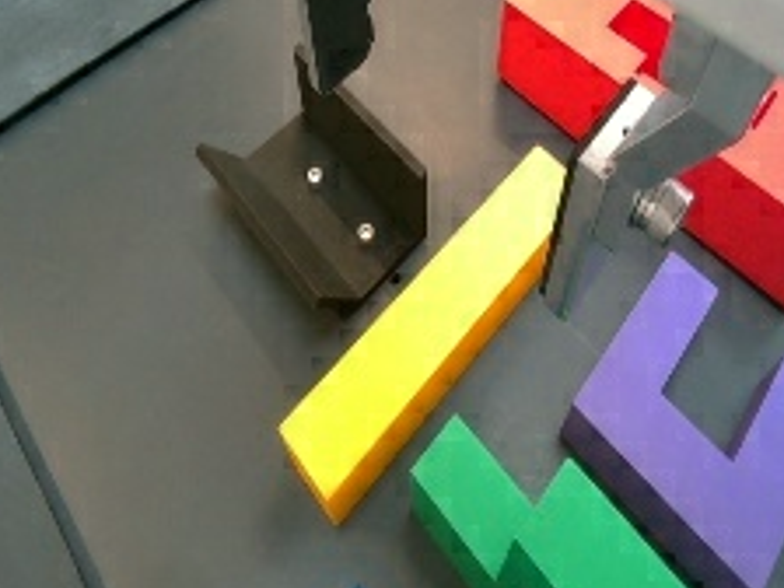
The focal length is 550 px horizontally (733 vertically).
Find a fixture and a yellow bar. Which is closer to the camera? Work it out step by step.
Fixture: pixel (320, 204), depth ≈ 35.6 cm
Yellow bar: pixel (425, 337), depth ≈ 28.1 cm
Comparison: 28.1 < 35.6
Closer to the camera: yellow bar
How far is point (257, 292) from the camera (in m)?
0.337
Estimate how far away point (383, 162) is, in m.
0.335
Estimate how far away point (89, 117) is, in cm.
40.2
